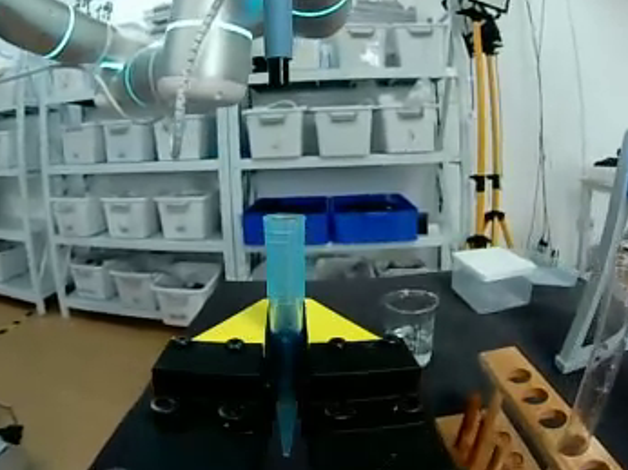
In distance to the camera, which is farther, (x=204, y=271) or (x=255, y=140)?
(x=204, y=271)

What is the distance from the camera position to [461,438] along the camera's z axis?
27.0 centimetres

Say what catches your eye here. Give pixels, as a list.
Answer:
- clear test tube (285, 287)

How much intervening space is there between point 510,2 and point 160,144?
2.498 meters

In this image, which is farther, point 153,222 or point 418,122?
point 153,222

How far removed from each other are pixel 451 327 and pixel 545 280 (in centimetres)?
18.4

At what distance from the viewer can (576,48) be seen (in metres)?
2.133

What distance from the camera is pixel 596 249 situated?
2.372 m

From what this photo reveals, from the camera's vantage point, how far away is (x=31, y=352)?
5.144ft

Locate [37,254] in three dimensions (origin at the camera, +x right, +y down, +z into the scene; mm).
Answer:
(-1831, 222, 2086)

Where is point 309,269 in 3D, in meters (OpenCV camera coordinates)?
(-0.025, 0.196, 2.174)

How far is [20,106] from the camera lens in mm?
1720

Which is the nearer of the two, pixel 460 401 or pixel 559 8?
pixel 460 401

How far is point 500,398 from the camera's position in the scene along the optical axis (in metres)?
0.293

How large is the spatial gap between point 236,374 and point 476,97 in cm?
193.0

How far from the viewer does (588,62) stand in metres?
2.154

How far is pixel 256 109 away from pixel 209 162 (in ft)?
1.205

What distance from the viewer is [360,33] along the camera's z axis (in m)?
1.682
